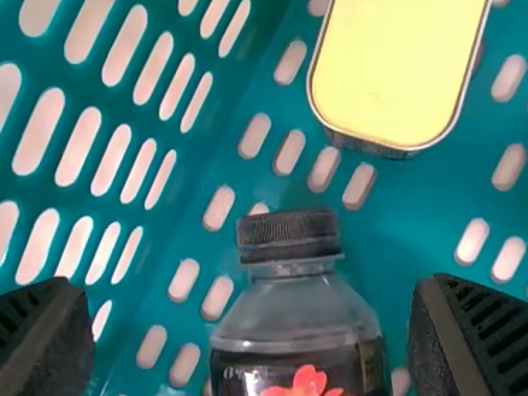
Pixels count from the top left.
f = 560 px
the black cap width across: 0.017 m
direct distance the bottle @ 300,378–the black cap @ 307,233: 0.050 m
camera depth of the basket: 0.152 m
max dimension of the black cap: 0.038 m
